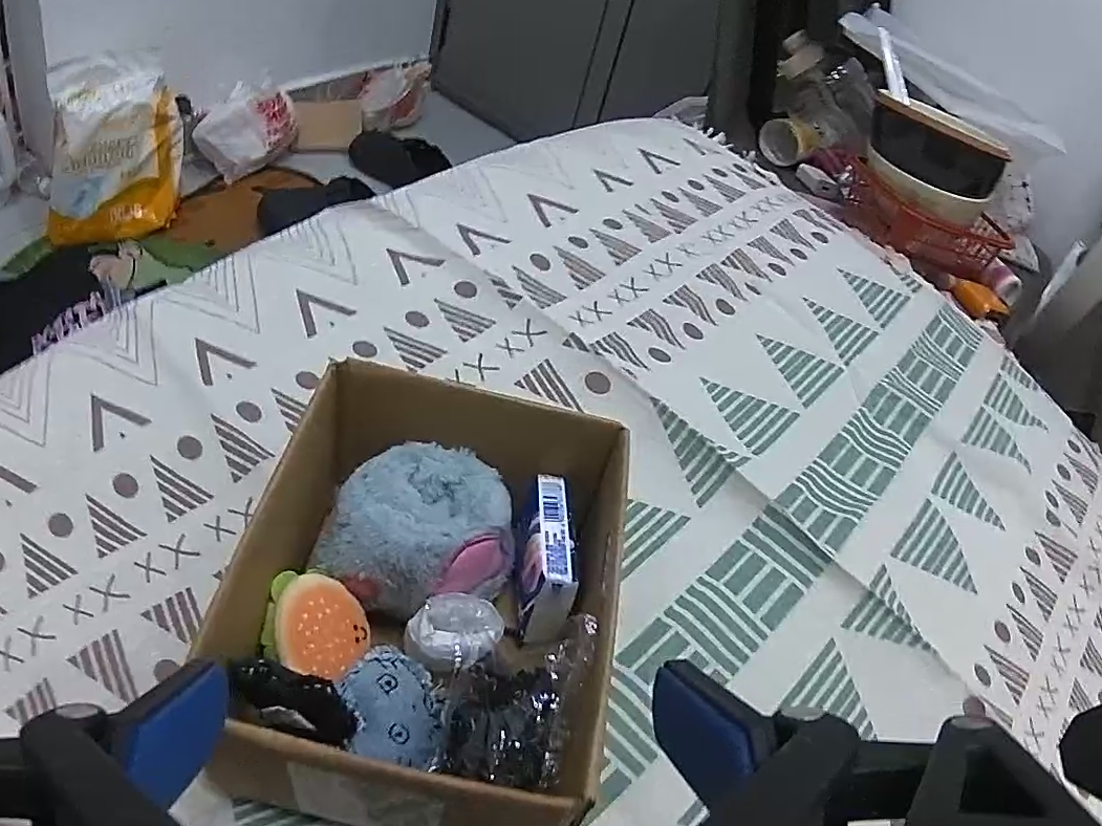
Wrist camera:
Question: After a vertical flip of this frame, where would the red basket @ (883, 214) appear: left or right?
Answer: right

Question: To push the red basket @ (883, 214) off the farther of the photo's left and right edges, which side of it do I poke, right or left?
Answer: right

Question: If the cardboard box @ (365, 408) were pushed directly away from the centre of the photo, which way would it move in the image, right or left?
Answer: left

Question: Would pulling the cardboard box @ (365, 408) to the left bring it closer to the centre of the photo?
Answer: no

